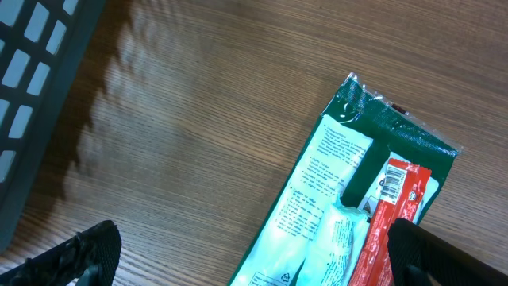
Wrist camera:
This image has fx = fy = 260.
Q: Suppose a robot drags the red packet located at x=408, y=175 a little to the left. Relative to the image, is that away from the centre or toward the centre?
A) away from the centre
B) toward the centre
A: B
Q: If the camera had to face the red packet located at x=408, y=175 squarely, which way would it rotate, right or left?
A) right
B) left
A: A
